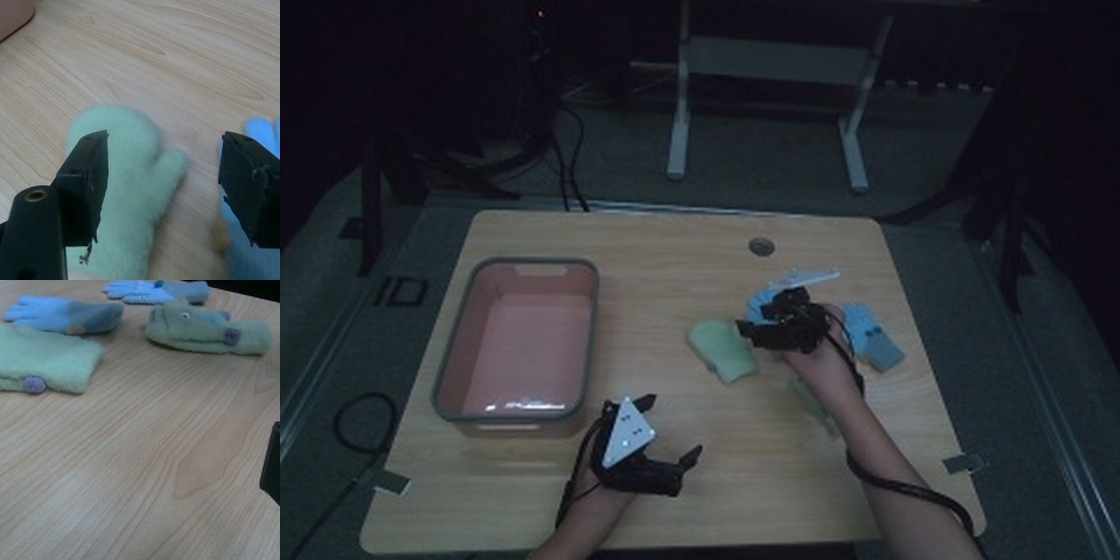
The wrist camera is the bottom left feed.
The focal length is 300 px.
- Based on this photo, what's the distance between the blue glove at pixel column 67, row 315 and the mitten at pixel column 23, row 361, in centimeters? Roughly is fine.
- Best guess: 12 centimeters.
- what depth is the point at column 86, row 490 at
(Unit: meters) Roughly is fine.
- I'd say 0.15 meters.
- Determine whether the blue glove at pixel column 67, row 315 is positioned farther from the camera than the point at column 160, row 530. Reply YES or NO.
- YES
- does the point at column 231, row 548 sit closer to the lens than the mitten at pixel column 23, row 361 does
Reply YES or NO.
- YES
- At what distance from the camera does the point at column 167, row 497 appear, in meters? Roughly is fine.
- 0.16 meters.
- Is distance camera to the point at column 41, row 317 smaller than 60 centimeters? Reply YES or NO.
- YES
